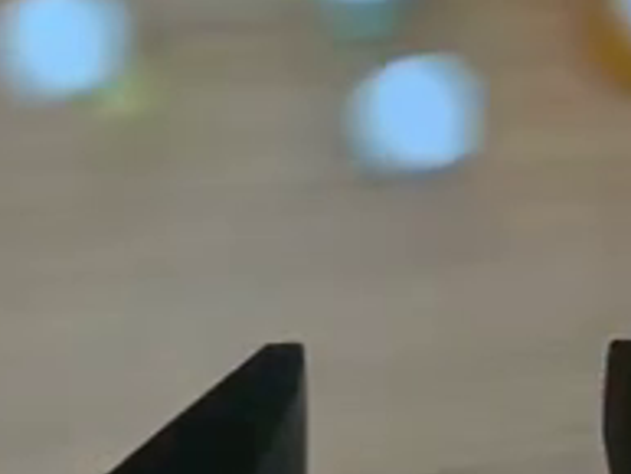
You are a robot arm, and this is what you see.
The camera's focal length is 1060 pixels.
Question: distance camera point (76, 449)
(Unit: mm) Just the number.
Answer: 313

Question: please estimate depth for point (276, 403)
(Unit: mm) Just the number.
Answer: 90

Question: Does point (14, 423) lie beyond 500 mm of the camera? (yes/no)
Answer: No

